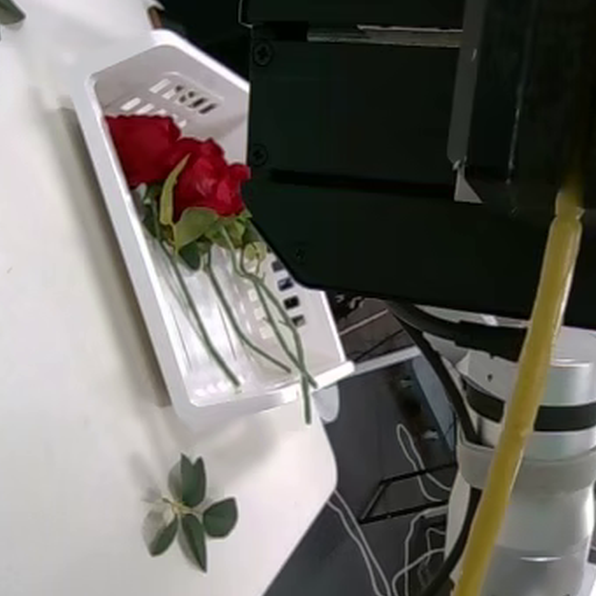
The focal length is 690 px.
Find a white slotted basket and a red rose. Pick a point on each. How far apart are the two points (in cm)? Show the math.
White slotted basket: pixel (195, 92), depth ≈ 74.1 cm
Red rose: pixel (142, 149), depth ≈ 64.8 cm
Offset across the image ≈ 10.0 cm
Depth offset = 74.1 - 64.8 = 9.3 cm
Straight-line distance = √(offset across the image² + depth offset²) = √(10.0² + 9.3²) = 13.7 cm
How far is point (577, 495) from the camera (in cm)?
31.6
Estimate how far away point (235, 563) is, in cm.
70.9
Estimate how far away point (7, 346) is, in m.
0.505
